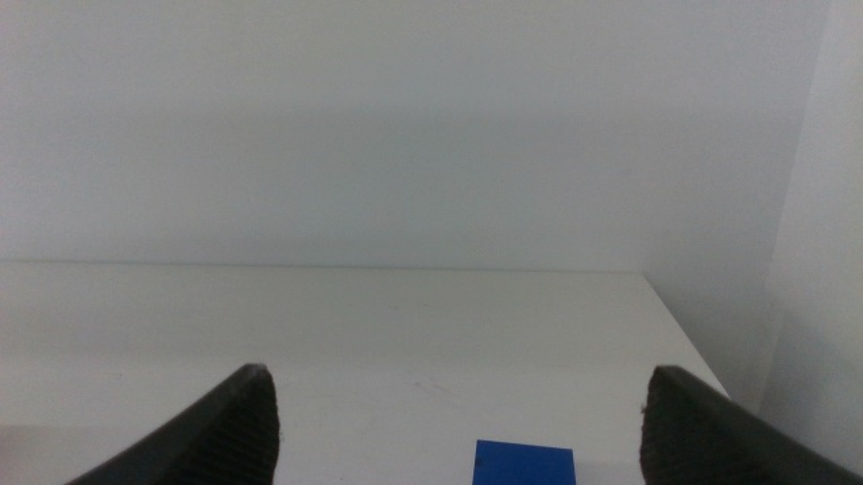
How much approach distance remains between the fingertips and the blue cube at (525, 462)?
About 16.8 cm.

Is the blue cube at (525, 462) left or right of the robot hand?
Right, that's it.

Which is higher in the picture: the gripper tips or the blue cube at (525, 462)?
The gripper tips are higher in the picture.

